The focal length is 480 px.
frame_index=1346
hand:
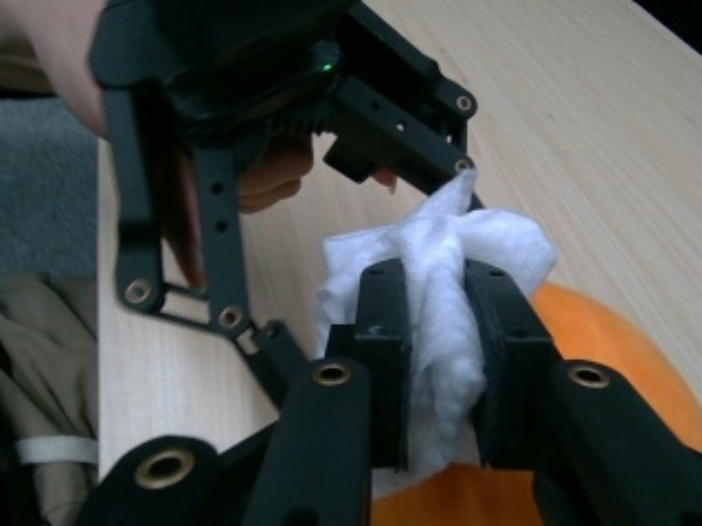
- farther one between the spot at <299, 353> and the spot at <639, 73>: the spot at <639, 73>
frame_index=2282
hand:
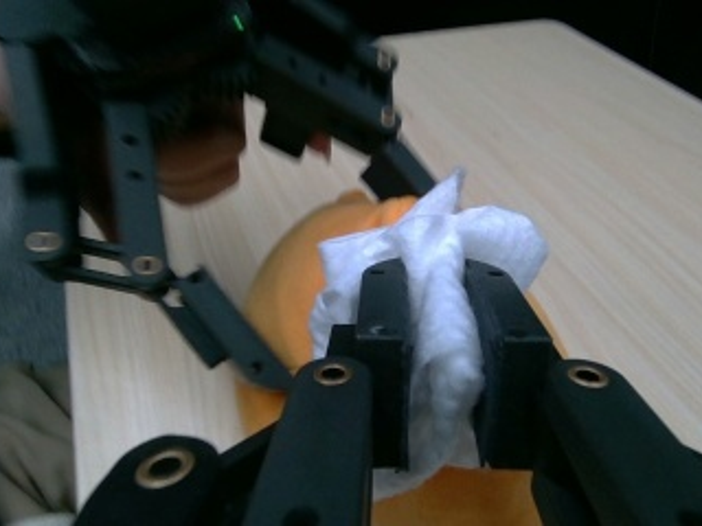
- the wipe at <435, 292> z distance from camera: 3 in
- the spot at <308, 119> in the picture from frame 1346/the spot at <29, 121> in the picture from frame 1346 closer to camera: the spot at <308, 119> in the picture from frame 1346
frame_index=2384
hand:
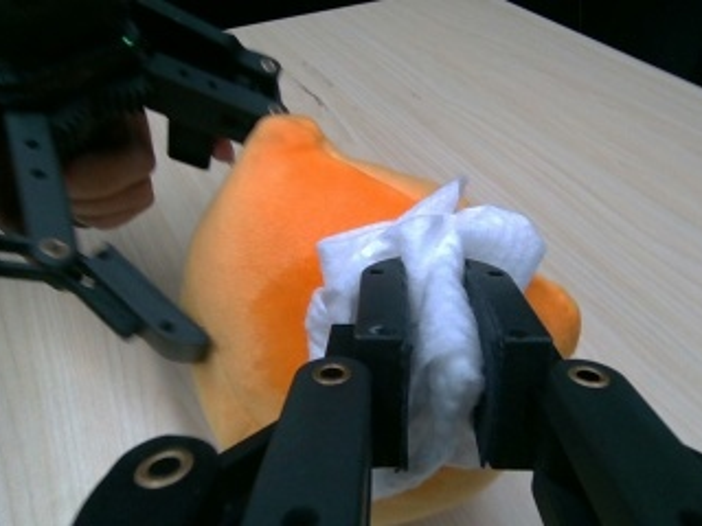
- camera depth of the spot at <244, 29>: 21 in
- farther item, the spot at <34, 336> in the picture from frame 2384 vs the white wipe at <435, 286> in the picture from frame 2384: the spot at <34, 336> in the picture from frame 2384
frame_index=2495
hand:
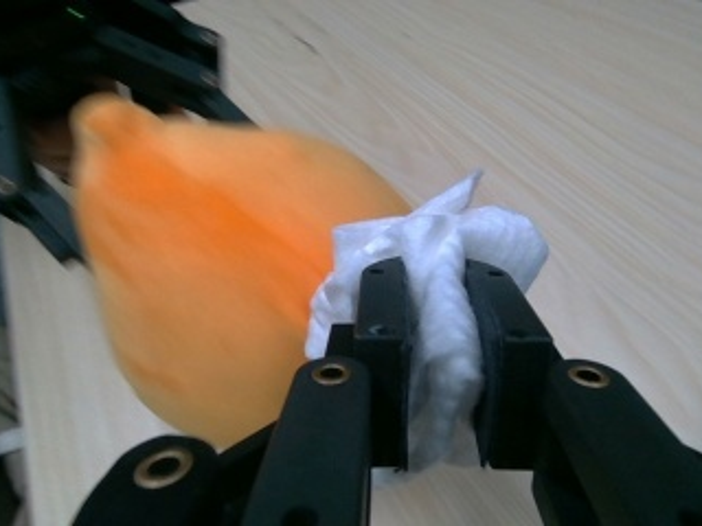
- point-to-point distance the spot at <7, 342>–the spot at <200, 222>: 14 in
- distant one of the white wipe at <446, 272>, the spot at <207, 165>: the spot at <207, 165>
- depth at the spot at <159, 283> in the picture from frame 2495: 5 in
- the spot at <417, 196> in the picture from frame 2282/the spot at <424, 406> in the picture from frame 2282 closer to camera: the spot at <424, 406> in the picture from frame 2282
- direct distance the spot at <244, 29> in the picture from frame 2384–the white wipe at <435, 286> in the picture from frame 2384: 21 in
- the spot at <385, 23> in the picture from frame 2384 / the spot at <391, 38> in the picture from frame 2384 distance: 2 in
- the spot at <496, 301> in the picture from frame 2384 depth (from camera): 3 in
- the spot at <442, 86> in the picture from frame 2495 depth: 14 in
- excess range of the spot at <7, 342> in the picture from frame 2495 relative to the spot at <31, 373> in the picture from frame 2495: 6 in
